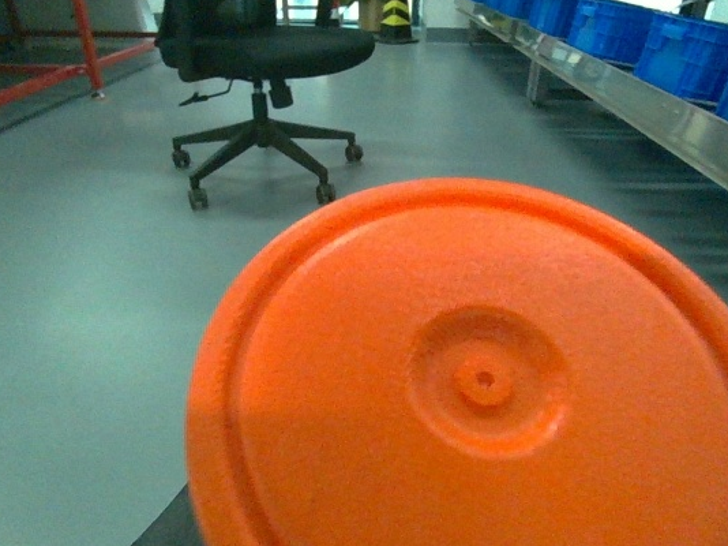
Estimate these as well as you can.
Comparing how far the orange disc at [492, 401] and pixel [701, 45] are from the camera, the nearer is the orange disc at [492, 401].
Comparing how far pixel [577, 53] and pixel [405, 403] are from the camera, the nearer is pixel [405, 403].
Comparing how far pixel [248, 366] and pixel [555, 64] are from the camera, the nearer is pixel [248, 366].
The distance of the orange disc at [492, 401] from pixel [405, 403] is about 0.5 inches.
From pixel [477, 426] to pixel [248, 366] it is 1.3 inches.
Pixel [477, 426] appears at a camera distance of 2.8 inches.
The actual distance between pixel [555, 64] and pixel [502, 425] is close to 82.7 inches.
